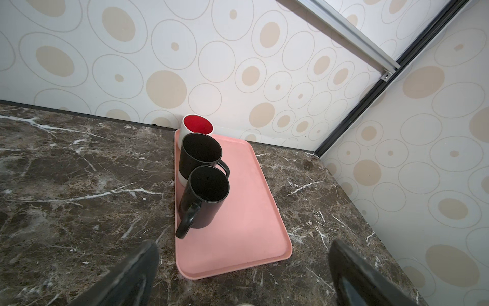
Operator: Without moving the handle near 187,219, would the gripper need to be moved left to get in line with it? Return a boolean.
Robot: True
Operator: is the robot hand on the right or left of the mug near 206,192 in this shot?
Robot: Right.
Operator: Within the camera frame, is the mug situated up or down from the pink tray near 245,239?
Robot: Up.
